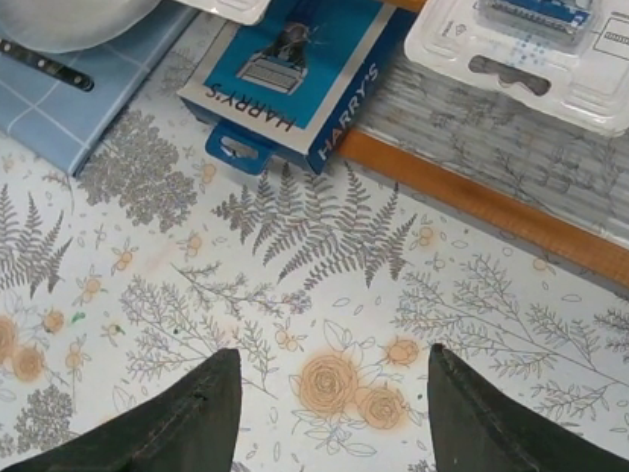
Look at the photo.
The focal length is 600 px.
distance camera pixel (101, 17)
Reply in plain English.
Estimated at 53.5 cm.
How far do you reckon pixel (101, 17) is from pixel (85, 207)? Reply in plain English.
About 16.6 cm, straight-line.
Guess how far pixel (99, 207) is from the lens. Reply in plain English.
Looks like 50.5 cm.
From this vantage point, how far off is pixel (386, 161)? Reply in plain English.
About 41.1 cm.
